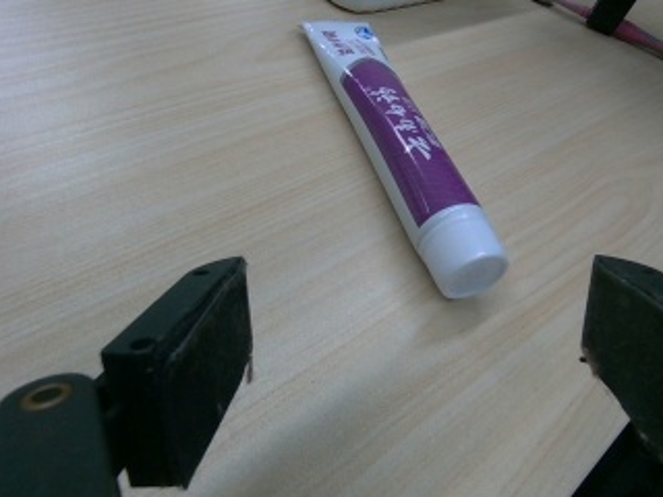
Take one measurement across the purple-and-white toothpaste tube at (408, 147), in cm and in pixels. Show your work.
Actual span ≈ 2.9 cm
Edge pixels: (375, 167), (434, 133)
Span in the image = √((434 − 375)² + (167 − 133)²) = 68 px
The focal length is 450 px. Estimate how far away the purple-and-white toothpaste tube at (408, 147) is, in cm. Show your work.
Distance from the camera = focal length × actual span ÷ span in the image = 450 × 2.9 ÷ 68 = 19.2 cm
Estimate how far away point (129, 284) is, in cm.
15.3
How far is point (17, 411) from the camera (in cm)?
5.8
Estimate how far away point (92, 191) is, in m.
0.172
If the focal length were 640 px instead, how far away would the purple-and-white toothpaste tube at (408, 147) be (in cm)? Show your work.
Distance from the camera = focal length × actual span ÷ span in the image = 640 × 2.9 ÷ 68 = 27.3 cm
